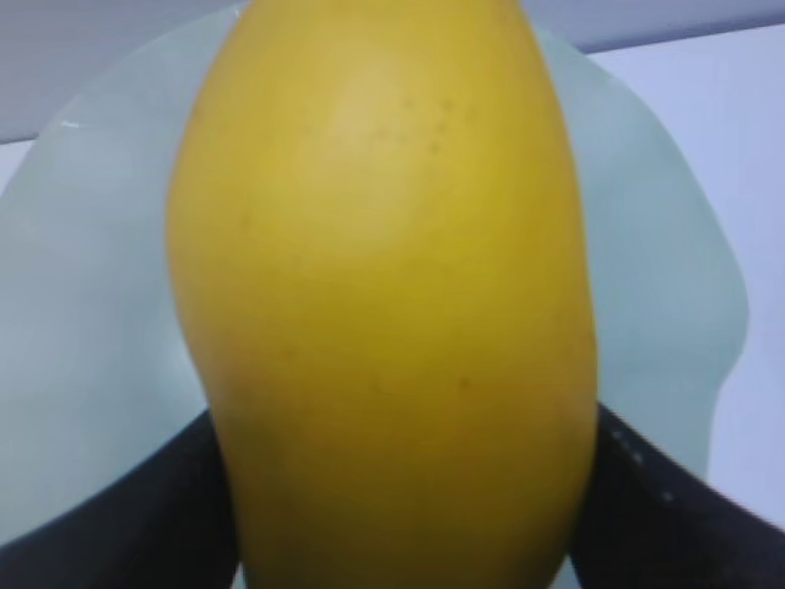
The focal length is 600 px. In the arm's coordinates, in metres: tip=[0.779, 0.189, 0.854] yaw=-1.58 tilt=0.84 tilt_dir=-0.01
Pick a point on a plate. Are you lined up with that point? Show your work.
Plate: pixel (74, 308)
Where the gripper would land if lowered vertically: (406, 450)
Gap right in the picture ≈ -0.098 m
Gap up in the picture ≈ 0.049 m
Picture right, in the arm's axes = (cos(yaw), sin(yaw)) = (cos(-1.58), sin(-1.58)) = (-0.009, -1.000)
Picture up, in the arm's axes = (-sin(yaw), cos(yaw)) = (1.000, -0.009)
Move = gap right · picture right + gap up · picture up = -0.098 · (-0.009, -1.000) + 0.049 · (1.000, -0.009) = (0.050, 0.098) m
New position = tip + move = (0.779, 0.189) + (0.050, 0.098) = (0.829, 0.287) m
Distance to move = √(0.050² + 0.098²) = 0.110 m
Lined up (within 0.02 m)? 0.110 ≥ 0.02, so no
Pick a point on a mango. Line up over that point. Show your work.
Mango: pixel (382, 296)
Where the gripper would land if lowered vertically: (406, 450)
Gap right in the picture ≈ -0.004 m
Gap up in the picture ≈ 0.008 m
Picture right, in the arm's axes = (cos(yaw), sin(yaw)) = (cos(-1.58), sin(-1.58)) = (-0.009, -1.000)
Picture up, in the arm's axes = (-sin(yaw), cos(yaw)) = (1.000, -0.009)
Move = gap right · picture right + gap up · picture up = -0.004 · (-0.009, -1.000) + 0.008 · (1.000, -0.009) = (0.008, 0.004) m
New position = tip + move = (0.779, 0.189) + (0.008, 0.004) = (0.787, 0.193) m
Distance to move = √(0.008² + 0.004²) = 0.009 m
Lined up to begin with (within 0.02 m)? 0.009 < 0.02, so yes
